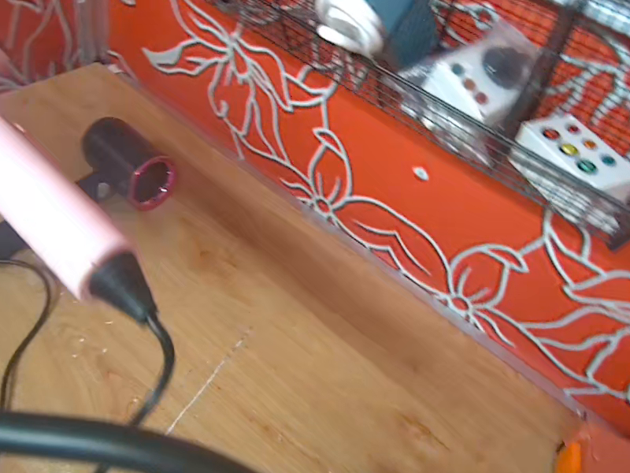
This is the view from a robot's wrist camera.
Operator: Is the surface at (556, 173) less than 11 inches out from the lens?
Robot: No.
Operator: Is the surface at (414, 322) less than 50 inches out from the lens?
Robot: Yes.
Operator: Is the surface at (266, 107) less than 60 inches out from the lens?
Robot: Yes.
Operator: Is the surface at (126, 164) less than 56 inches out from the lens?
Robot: Yes.
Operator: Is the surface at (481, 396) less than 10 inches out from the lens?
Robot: No.
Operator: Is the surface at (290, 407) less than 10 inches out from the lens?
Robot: No.
